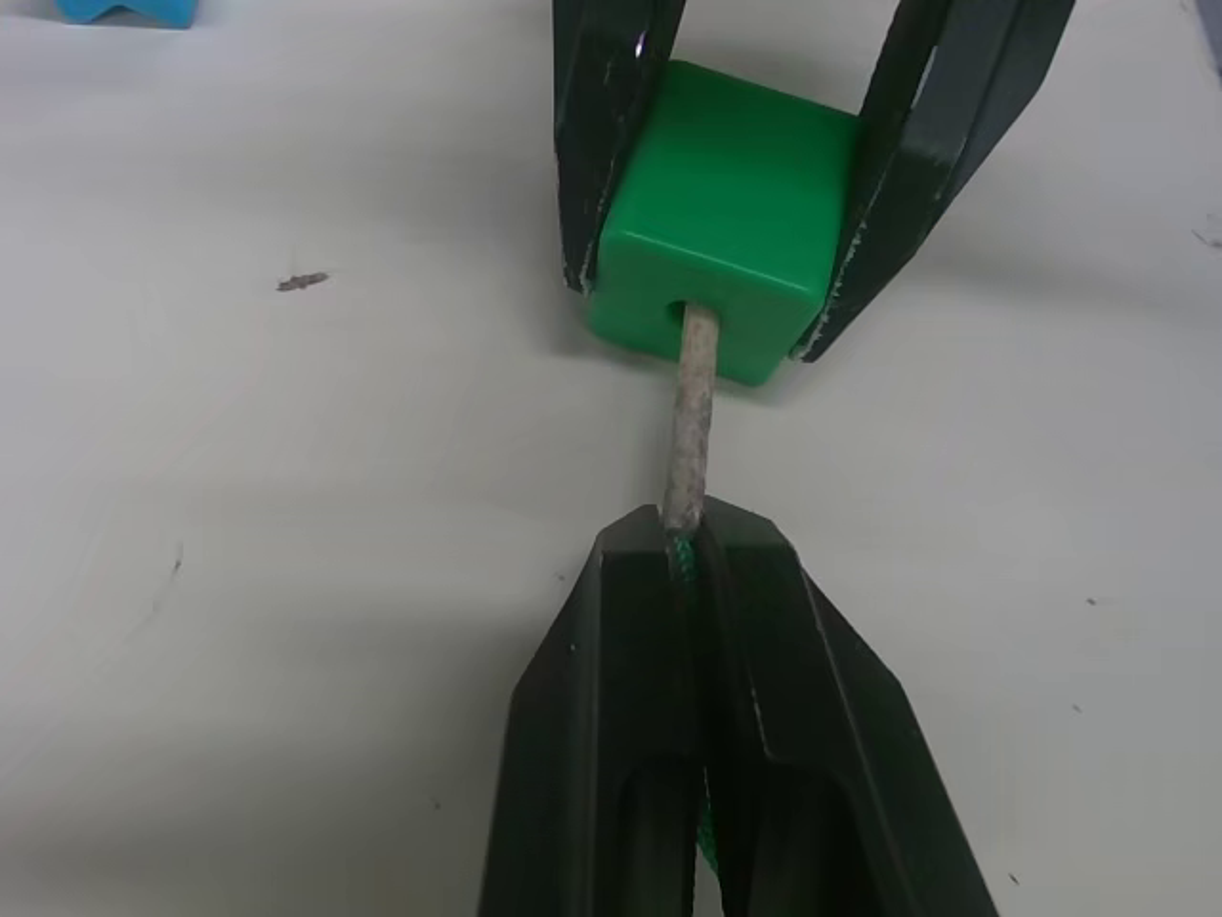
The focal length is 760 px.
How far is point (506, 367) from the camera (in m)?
0.11
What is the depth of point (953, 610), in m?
0.10
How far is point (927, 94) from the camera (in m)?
0.08
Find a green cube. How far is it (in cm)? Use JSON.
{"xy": [728, 211], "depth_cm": 9.0}
